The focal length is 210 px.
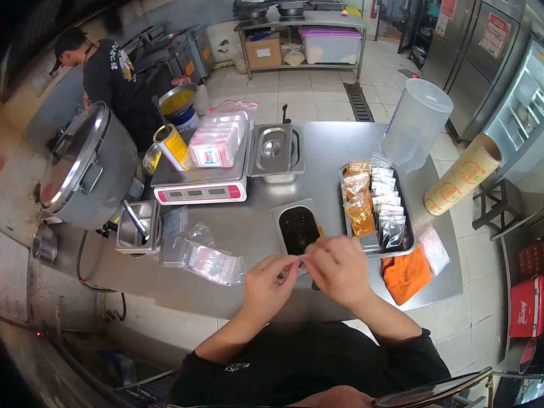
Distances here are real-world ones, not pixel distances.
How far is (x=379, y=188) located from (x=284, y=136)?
32.2cm

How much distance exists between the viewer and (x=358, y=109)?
1900 millimetres

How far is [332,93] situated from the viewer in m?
2.059

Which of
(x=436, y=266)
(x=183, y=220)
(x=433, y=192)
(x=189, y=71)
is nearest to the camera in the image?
(x=436, y=266)

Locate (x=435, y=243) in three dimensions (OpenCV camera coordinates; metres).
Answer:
(0.480, 0.120, 0.472)

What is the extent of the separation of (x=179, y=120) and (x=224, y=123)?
158.5cm

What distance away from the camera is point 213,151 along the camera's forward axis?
0.543 m

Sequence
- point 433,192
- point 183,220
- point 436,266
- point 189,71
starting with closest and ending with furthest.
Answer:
point 436,266, point 433,192, point 183,220, point 189,71

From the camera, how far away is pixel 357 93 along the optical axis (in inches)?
80.18

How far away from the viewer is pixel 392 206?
52.2cm

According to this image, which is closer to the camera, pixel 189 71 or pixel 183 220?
pixel 183 220

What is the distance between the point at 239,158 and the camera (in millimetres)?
595

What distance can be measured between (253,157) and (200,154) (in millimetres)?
153

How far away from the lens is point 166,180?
616mm

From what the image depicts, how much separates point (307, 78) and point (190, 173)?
2.256 m

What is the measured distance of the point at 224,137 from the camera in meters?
0.547

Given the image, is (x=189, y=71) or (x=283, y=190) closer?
(x=283, y=190)

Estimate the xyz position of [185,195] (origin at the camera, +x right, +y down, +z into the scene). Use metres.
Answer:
(-0.277, -0.025, 0.624)

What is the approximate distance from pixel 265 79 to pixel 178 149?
2.287 meters

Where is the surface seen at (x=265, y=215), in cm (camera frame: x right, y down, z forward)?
(-1.8, 3.5, 63.3)

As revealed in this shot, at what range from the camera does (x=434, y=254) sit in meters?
0.461

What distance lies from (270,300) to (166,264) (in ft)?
1.459

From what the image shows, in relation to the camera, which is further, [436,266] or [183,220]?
[183,220]
